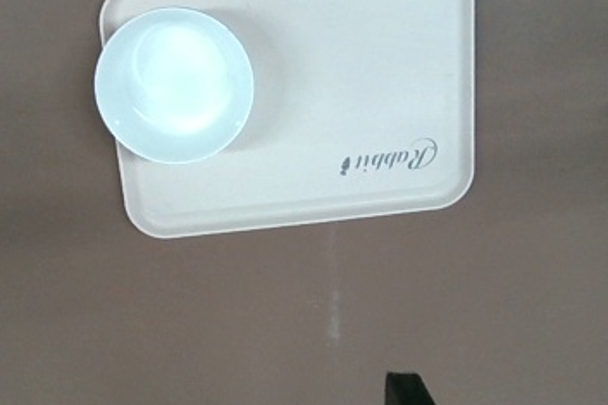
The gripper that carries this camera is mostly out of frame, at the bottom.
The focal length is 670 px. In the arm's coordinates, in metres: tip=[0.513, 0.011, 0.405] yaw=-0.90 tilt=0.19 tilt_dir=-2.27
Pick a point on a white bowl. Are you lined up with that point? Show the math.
White bowl: pixel (176, 76)
Going straight down, the gripper lands at: (199, 81)
Error right in the image ≈ -0.018 m
Error up in the image ≈ 0.004 m
Image right, in the arm's axes = (cos(yaw), sin(yaw)) = (cos(-0.90), sin(-0.90)) = (0.622, -0.783)
Image up, in the arm's axes = (-sin(yaw), cos(yaw)) = (0.783, 0.622)
Move = error right × image right + error up × image up = -0.018 × (0.622, -0.783) + 0.004 × (0.783, 0.622) = (-0.008, 0.017) m
Goal = tip + move = (0.513, 0.011) + (-0.008, 0.017) = (0.505, 0.028) m
Length of the move = √((-0.008)² + 0.017²) = 0.019 m
Lined up (within 0.02 m)? 0.019 < 0.02, so yes
